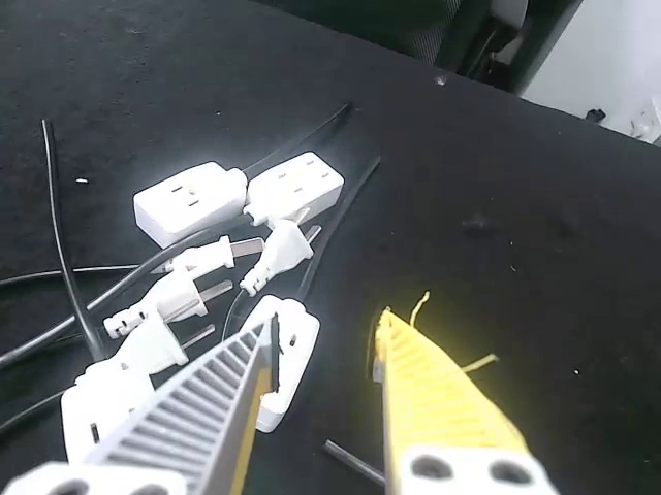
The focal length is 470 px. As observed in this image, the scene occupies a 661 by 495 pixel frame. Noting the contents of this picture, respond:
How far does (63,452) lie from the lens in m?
0.166

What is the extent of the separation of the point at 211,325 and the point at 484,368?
130 mm

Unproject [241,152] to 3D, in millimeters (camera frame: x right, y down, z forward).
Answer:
(-46, -53, 279)

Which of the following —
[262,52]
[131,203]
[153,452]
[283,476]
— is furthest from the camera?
[262,52]

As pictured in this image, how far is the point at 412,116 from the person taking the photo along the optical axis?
1.123 feet

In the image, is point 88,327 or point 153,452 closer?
point 153,452

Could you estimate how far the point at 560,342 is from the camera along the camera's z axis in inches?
9.67

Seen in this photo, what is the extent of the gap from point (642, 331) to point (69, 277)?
0.963ft

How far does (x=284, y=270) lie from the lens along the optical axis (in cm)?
22.7

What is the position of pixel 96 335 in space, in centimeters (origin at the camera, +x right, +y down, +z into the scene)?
(-8.5, 3.6, 18.0)

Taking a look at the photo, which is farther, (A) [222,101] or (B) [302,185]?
(A) [222,101]

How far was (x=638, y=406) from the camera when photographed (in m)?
0.232

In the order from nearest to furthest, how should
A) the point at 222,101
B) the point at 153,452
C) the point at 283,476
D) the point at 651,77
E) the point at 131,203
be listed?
the point at 153,452, the point at 283,476, the point at 131,203, the point at 222,101, the point at 651,77

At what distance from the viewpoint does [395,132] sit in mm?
326

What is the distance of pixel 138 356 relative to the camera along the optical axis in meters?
0.180

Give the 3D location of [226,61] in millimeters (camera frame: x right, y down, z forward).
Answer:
(-65, -127, 332)

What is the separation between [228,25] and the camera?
361 millimetres

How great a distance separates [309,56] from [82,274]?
238 millimetres

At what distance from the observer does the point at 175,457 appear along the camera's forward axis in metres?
0.077

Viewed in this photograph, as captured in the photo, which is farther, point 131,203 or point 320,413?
point 131,203

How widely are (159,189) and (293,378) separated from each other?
110 mm
